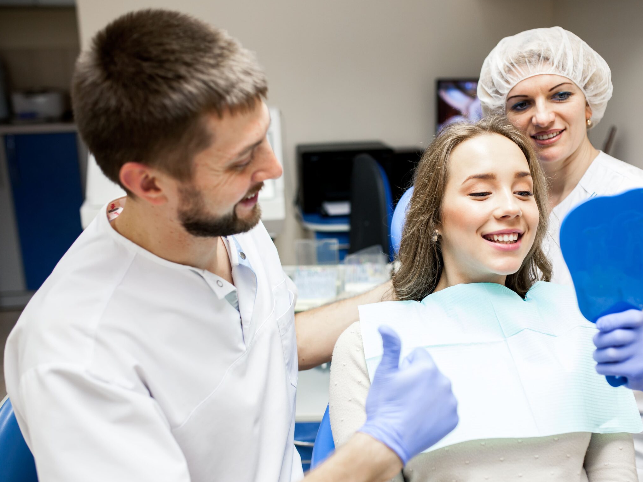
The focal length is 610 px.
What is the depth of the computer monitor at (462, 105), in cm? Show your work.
Edge pixels: (437, 79), (437, 132)
True size ≈ 32.1 cm
Size in the image = 132 - 79 = 53 px
Depth = focal length * true size / size in the image = 610 * 32.1 / 53 = 369.5 cm
